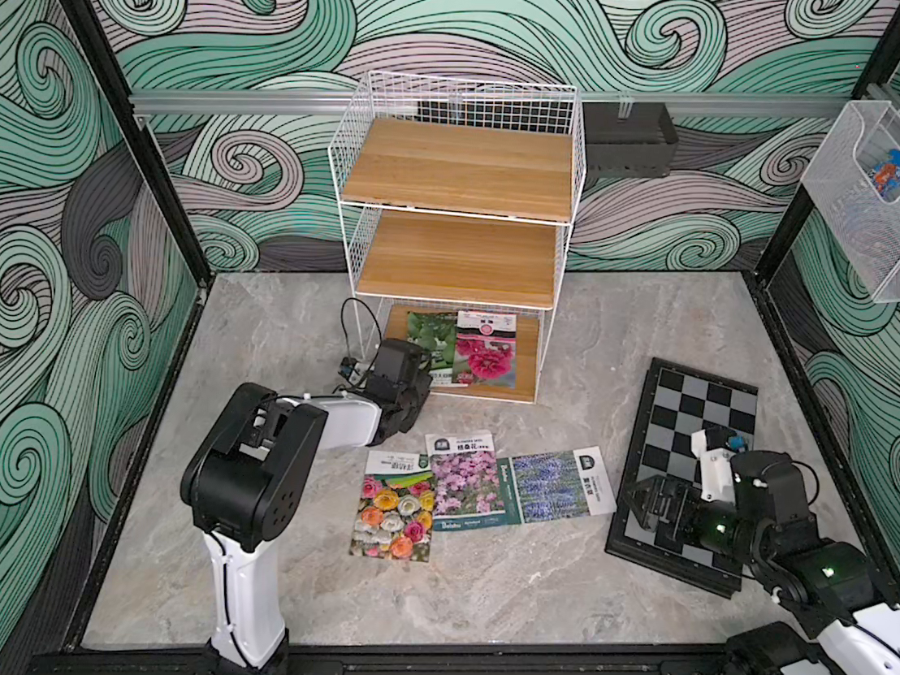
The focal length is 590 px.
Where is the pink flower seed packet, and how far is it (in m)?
(473, 487), 0.929 m
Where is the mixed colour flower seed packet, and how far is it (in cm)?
(393, 521), 89.7 cm
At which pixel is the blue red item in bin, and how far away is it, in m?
(887, 175), 0.852 m
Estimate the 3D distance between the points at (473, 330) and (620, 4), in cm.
57.9
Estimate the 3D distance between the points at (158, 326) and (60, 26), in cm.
50.7
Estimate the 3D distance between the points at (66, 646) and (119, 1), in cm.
92.9
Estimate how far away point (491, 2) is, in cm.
86.7
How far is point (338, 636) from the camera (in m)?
0.799
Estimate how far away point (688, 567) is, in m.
0.821
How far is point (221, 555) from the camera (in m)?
0.558
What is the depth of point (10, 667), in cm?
74.7
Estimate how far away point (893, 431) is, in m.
0.922
